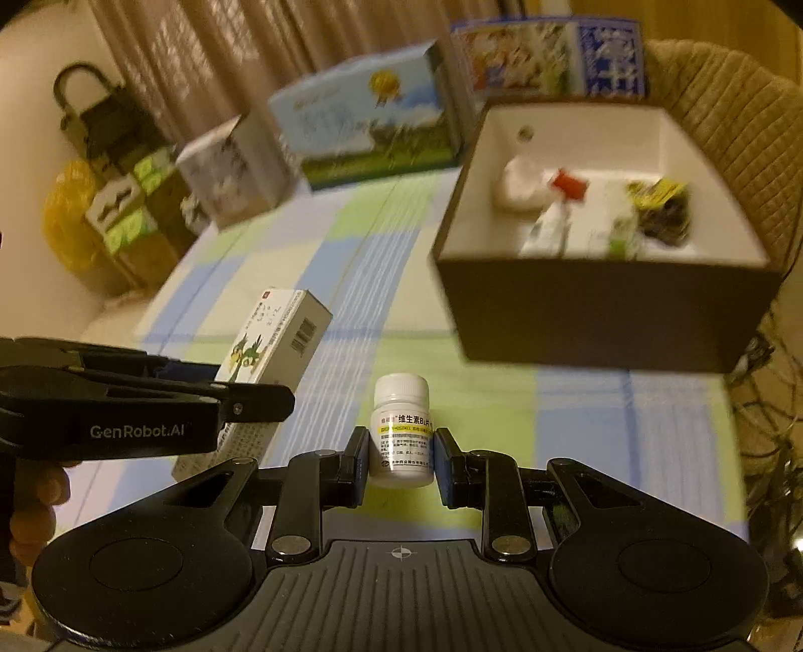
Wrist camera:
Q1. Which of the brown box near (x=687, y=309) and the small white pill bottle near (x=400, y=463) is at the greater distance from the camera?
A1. brown box

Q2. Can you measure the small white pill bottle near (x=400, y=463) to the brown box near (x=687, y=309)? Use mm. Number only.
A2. 209

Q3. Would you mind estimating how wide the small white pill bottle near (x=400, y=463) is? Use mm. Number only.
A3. 23

